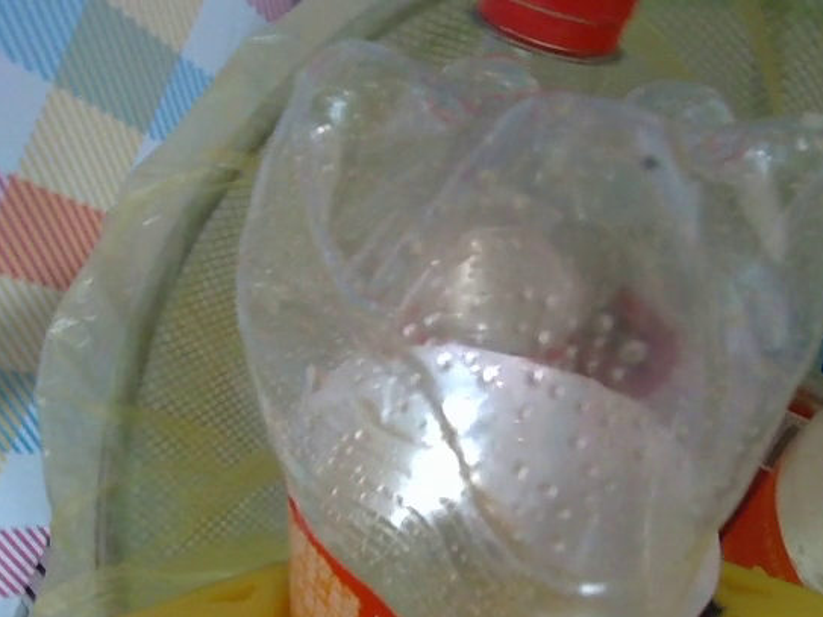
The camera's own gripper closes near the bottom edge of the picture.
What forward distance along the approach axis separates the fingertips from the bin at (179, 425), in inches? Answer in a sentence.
The approach depth from the fingertips to the bin at (179, 425) is about 4.2 in.
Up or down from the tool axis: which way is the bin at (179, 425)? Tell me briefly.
It's down in the gripper's frame.
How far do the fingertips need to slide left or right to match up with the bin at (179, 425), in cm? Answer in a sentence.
Relative to the jaws, the side-to-side position of the bin at (179, 425) is 10.5 cm left.
